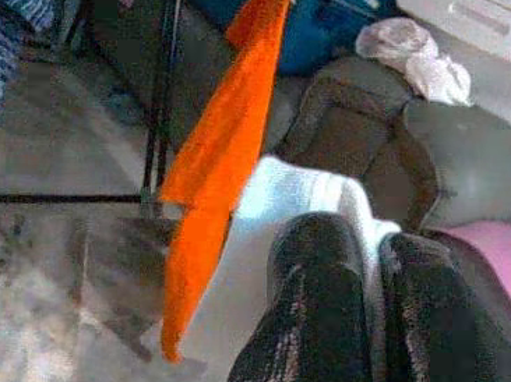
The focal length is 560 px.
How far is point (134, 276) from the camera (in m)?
1.043
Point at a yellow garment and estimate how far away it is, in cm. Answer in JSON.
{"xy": [214, 163], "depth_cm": 70.8}
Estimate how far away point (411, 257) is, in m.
0.083
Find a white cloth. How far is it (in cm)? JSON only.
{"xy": [404, 45], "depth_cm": 97.2}
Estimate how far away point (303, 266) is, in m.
0.078
